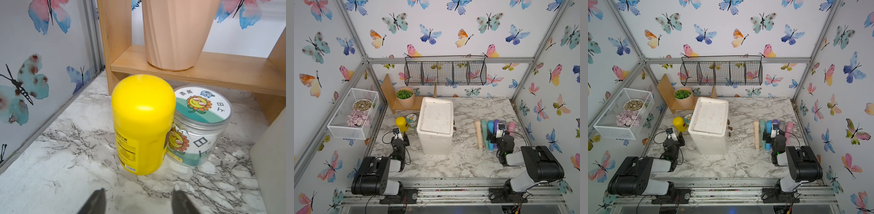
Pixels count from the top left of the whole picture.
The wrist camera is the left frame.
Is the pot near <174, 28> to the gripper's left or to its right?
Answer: right
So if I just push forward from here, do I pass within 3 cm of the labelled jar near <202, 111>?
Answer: no
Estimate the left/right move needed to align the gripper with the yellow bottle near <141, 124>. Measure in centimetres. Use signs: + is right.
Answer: 0.4
